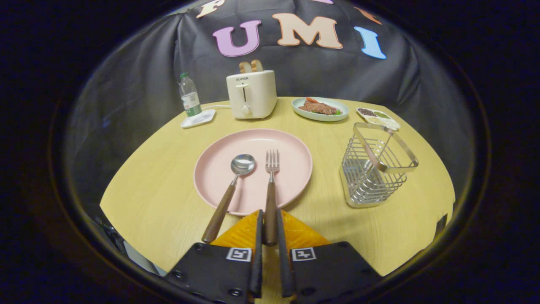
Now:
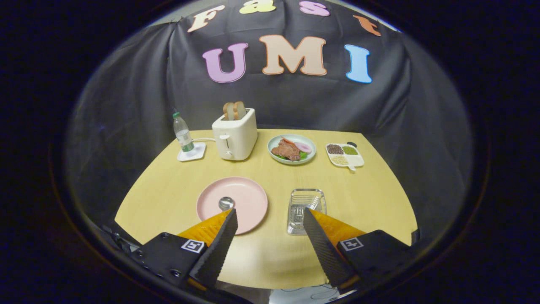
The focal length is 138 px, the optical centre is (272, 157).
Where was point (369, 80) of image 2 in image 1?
[384, 57]
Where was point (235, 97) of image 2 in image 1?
hidden
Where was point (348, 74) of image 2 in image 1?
[363, 50]
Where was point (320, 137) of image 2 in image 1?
[347, 103]
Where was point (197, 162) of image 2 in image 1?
[204, 127]
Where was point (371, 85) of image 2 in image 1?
[387, 61]
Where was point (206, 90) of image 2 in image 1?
[216, 64]
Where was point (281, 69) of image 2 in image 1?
[297, 41]
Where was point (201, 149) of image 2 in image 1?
[210, 115]
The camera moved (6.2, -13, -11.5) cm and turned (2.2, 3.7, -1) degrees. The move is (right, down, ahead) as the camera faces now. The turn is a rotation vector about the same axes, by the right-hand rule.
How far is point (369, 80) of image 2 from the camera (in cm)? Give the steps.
In image 1: (384, 57)
Lens distortion: too large to triangulate
Depth by eye ≈ 51.6 cm
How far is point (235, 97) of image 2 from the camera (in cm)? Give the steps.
In image 1: hidden, so can't triangulate
Depth by eye ≈ 71.6 cm
